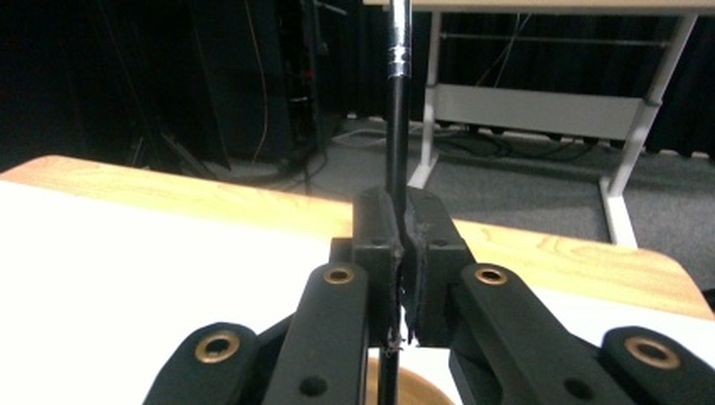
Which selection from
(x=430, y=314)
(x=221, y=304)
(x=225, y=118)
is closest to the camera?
(x=430, y=314)

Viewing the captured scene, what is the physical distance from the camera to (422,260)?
0.078 m

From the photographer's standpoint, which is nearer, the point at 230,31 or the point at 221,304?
the point at 221,304

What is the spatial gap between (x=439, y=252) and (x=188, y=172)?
1617 millimetres

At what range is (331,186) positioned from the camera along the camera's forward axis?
163.2 centimetres

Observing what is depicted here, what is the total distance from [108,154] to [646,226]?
199.9 centimetres

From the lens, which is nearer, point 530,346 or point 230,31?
point 530,346

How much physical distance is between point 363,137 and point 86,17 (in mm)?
1280

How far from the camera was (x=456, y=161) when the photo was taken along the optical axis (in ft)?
5.842

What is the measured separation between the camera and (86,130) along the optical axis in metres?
1.265

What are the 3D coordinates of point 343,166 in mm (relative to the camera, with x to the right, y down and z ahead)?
(-66, -173, 1774)

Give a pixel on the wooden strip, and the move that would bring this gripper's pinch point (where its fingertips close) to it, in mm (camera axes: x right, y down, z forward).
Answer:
(540,253), offset (159, 41, 222)

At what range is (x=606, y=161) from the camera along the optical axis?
5.690 ft

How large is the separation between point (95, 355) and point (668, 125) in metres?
2.207

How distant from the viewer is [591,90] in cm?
151.9

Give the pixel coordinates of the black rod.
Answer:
(397,108)

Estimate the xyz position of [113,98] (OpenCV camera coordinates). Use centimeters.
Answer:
(-88.1, -37.5, 131.9)

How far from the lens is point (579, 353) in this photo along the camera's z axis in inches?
2.06

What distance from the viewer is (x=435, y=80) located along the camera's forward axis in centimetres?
148.1
